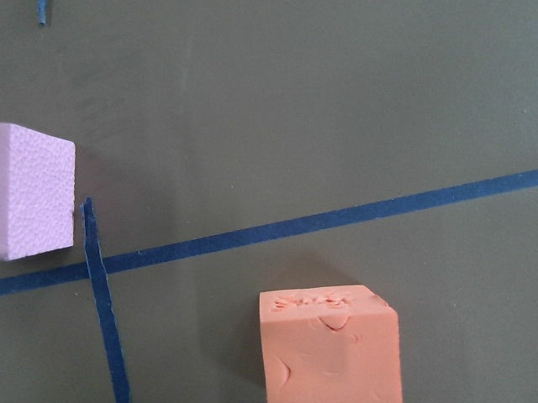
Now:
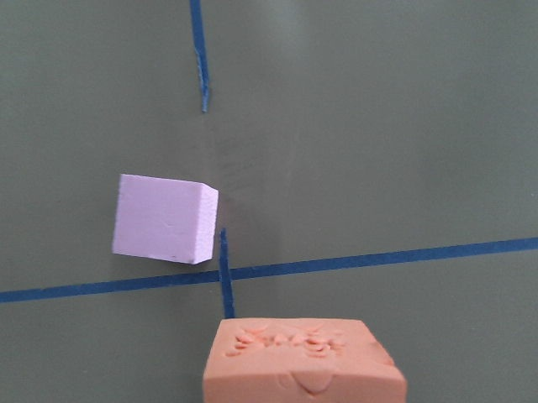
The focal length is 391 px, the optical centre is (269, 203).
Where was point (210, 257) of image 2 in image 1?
[69, 243]
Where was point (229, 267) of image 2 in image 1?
[102, 255]
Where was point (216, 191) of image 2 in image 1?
[70, 143]
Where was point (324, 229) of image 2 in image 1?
[238, 187]
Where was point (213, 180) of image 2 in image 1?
[65, 127]
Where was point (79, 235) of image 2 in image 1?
out of view
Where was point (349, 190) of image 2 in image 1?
[270, 126]
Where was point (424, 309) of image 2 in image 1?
[387, 287]
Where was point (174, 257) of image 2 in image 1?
out of view
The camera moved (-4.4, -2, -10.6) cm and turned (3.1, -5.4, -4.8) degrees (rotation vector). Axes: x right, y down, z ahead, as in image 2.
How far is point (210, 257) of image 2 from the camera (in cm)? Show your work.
Same point in image 1: (69, 243)
Lens distortion: small
Without the rotation = (69, 243) rotated by (-3.1, 5.4, 4.8) degrees = (109, 248)
Shift in x = 109 - 210 = -101 px
Pixels from centre = 109 - 269 = -160 px
Depth = (focal length × move right - pixels from centre × move ahead) / shift = (391 × (-4.4) - (-160) × (-10.6)) / (-101) = (-1720.4 - 1696) / (-101) = -3416.4 / (-101) = 33.8 cm
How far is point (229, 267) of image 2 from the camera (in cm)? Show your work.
Same point in image 1: (102, 255)
Lens distortion: small
Without the rotation = (102, 255) rotated by (-3.1, 5.4, 4.8) degrees = (138, 262)
Shift in x = 138 - 229 = -91 px
Pixels from centre = 138 - 269 = -131 px
Depth = (focal length × move right - pixels from centre × move ahead) / shift = (391 × (-4.4) - (-131) × (-10.6)) / (-91) = (-1720.4 - 1388.6) / (-91) = -3109 / (-91) = 34.2 cm
